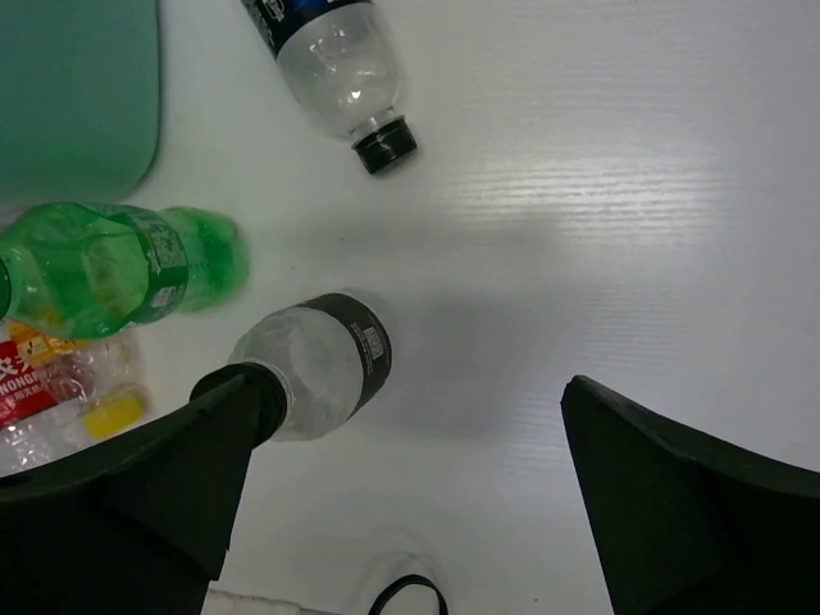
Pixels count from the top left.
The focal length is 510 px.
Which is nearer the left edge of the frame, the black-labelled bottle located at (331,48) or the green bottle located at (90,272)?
the green bottle
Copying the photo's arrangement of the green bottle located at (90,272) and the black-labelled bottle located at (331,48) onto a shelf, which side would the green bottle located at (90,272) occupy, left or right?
left
